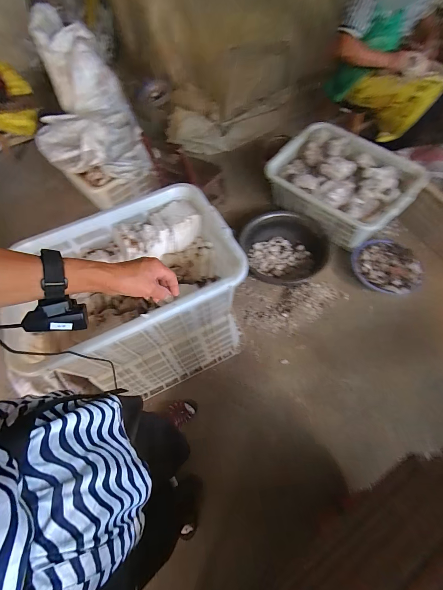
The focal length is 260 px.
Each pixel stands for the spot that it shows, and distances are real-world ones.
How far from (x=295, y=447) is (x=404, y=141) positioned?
5.566ft

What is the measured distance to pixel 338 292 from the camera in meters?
1.264

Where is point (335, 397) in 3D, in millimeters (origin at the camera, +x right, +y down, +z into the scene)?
(453, 408, 1051)

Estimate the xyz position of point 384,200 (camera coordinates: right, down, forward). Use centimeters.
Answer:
(73.3, -42.3, 118.4)

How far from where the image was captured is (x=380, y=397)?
105.0 cm

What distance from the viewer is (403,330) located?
117.8 centimetres

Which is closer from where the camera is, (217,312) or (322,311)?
(217,312)

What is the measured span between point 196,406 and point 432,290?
1.206 metres

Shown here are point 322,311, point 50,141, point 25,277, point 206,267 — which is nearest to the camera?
point 25,277

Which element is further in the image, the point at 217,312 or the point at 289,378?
the point at 289,378

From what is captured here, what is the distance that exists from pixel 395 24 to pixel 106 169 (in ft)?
4.957

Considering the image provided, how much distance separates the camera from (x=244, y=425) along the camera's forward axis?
3.323 feet

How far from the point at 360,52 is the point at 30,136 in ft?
6.841

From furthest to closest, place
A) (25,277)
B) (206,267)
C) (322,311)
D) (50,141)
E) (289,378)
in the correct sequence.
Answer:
(50,141)
(322,311)
(289,378)
(206,267)
(25,277)

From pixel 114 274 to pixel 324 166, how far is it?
1.192m

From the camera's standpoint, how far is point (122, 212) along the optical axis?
0.860 m

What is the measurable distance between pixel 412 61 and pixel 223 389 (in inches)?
69.27

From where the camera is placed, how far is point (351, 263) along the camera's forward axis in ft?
4.199

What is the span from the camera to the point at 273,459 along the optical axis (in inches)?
37.14

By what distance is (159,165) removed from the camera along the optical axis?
1.323 metres

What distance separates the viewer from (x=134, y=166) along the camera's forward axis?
1327 mm

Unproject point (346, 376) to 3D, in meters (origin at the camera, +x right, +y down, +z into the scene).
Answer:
(0.520, 0.340, 1.094)
